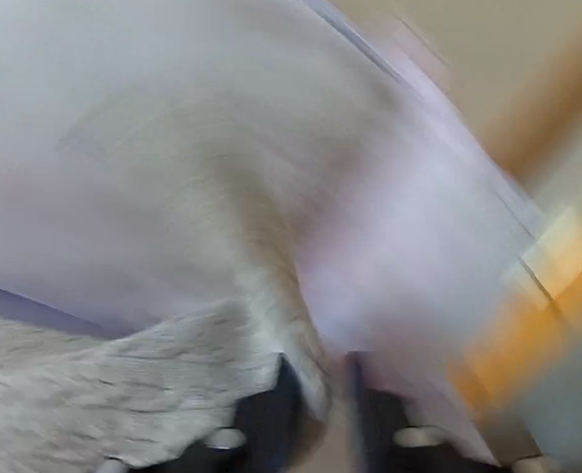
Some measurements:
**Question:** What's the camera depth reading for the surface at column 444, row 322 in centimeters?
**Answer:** 48.4

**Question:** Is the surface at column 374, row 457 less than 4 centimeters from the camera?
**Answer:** no

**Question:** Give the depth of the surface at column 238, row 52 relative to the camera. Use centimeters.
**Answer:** 25.9

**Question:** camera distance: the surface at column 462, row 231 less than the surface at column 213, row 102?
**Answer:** no

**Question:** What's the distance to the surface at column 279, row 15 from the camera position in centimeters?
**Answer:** 27.0

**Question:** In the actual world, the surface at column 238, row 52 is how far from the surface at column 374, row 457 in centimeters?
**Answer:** 26.8

